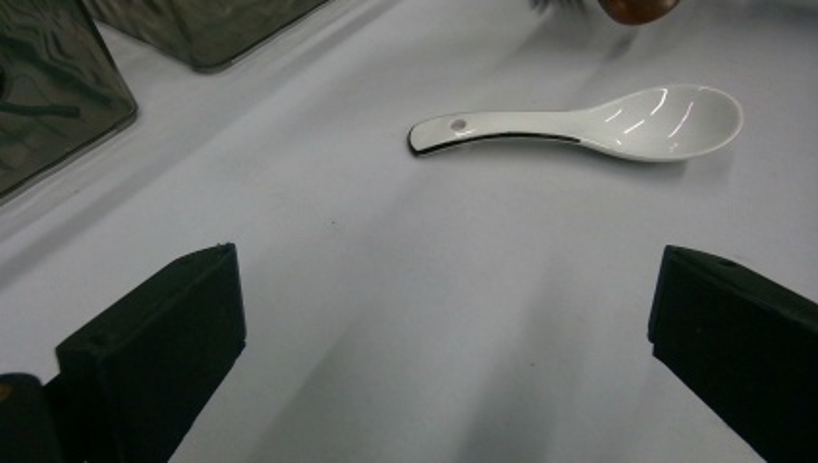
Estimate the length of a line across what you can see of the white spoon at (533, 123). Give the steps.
True span ≈ 13.1 cm
Edge pixels: (415, 123), (741, 123)
Span in the image = 741 - 415 = 326 px
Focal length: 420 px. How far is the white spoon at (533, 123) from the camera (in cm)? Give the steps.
Depth = focal length * true span / span in the image = 420 * 13.1 / 326 = 16.9 cm
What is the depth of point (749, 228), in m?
0.165
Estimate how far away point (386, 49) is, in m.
0.216
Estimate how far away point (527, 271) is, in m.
0.146
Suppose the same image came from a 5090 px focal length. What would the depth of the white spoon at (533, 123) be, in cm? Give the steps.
Depth = focal length * true span / span in the image = 5090 * 13.1 / 326 = 204.5 cm
